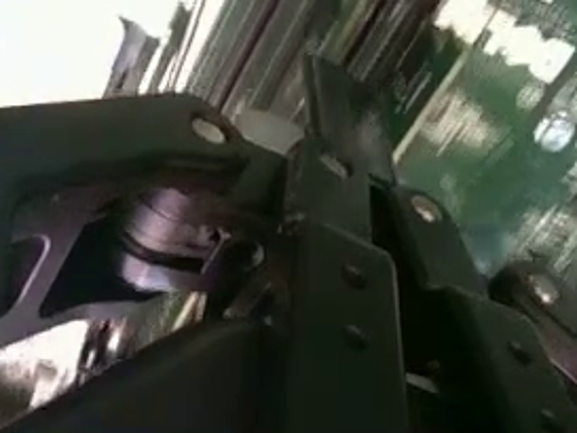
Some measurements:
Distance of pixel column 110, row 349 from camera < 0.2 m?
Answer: No.
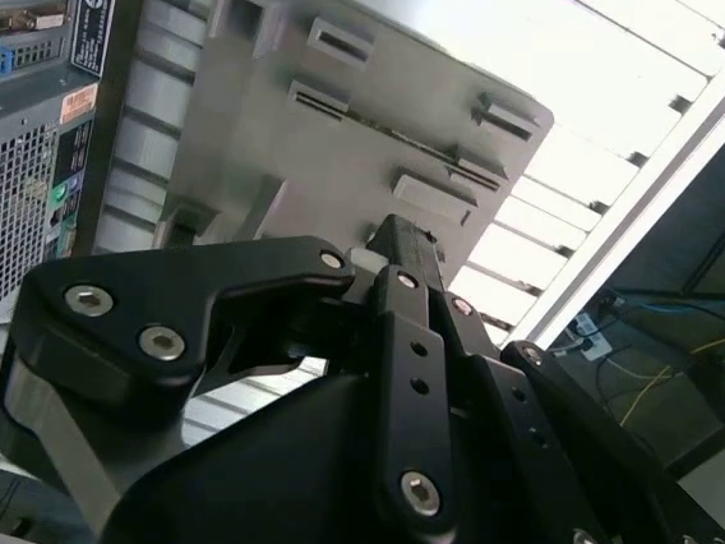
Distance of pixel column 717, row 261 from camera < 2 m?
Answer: Yes.
